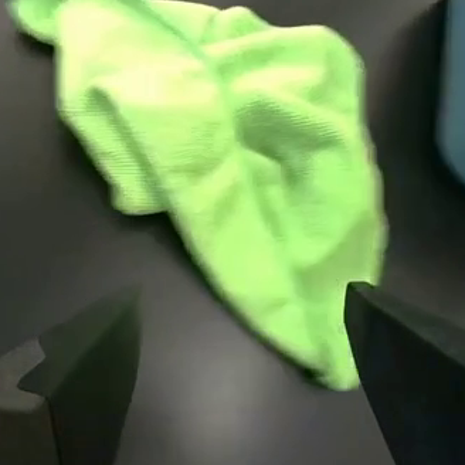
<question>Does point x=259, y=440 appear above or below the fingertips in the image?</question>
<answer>below</answer>
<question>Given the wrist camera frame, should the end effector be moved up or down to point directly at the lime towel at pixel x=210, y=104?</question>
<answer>up</answer>
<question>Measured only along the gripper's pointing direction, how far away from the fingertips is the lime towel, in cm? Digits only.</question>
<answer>15.6</answer>
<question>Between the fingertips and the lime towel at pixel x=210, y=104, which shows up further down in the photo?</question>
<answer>the fingertips</answer>
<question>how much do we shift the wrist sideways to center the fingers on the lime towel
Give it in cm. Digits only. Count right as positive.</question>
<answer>-0.7</answer>
